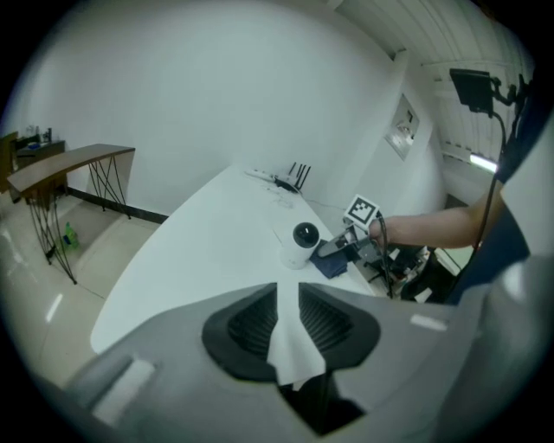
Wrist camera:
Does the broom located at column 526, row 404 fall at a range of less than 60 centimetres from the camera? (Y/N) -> No broom visible.
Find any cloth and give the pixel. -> column 331, row 260
